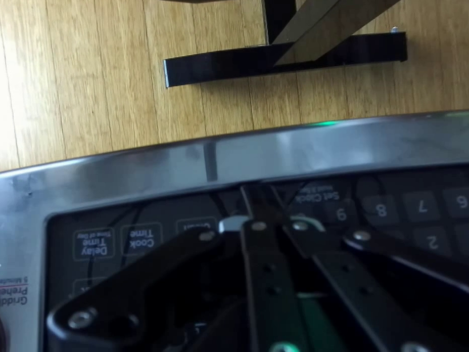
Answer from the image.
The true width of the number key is 1.4 centimetres.
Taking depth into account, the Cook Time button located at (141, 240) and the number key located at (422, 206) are 13.3 centimetres apart.
